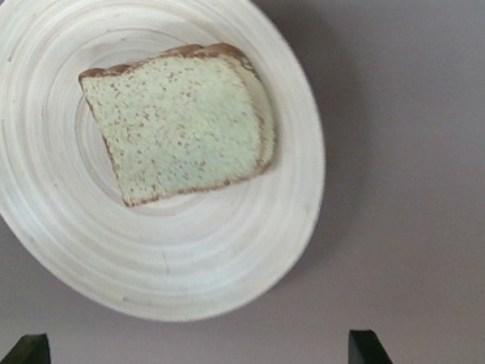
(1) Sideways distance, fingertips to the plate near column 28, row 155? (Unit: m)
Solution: left by 0.165 metres
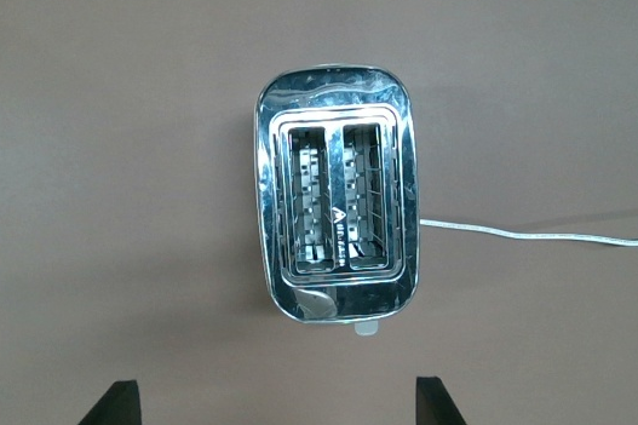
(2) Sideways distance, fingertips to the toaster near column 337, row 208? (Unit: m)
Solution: right by 0.040 metres
